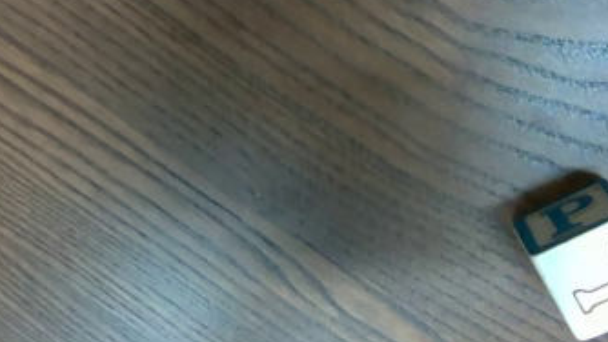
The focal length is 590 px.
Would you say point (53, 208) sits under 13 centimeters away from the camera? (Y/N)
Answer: N
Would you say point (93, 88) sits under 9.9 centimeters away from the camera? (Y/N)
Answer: N
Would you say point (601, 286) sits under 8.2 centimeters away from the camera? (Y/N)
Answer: N
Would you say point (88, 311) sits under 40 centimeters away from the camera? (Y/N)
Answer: Y
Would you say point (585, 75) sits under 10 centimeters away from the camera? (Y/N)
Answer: N
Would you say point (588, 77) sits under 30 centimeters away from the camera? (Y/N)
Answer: Y
